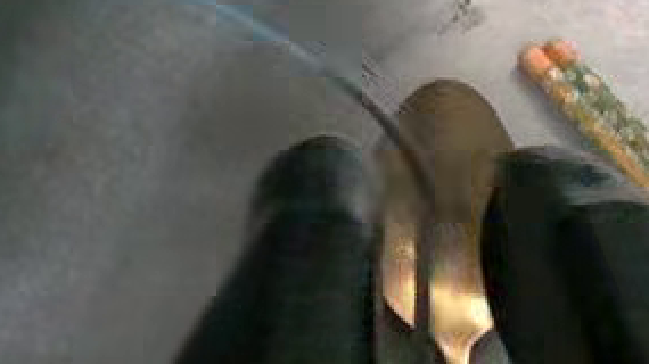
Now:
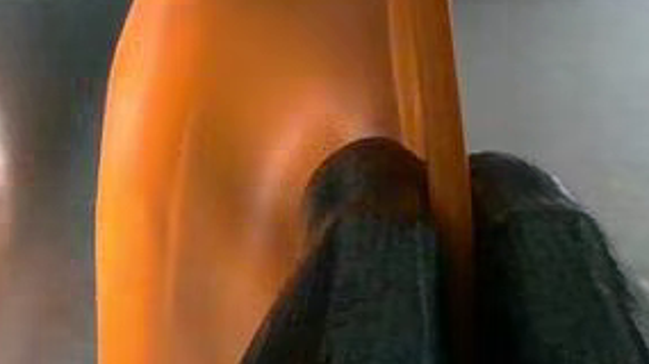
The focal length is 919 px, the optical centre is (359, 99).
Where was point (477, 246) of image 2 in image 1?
on the gripper
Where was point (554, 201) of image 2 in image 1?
on the gripper
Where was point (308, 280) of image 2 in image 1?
on the gripper
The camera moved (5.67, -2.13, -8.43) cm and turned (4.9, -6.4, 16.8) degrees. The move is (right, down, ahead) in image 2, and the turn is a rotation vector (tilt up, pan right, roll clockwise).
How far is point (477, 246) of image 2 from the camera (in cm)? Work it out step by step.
Match in image 1: it moves with the camera, so can't triangulate
Depth ≈ 7.6 cm
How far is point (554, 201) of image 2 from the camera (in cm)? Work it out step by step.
Match in image 1: it moves with the camera, so can't triangulate
Depth ≈ 7.6 cm
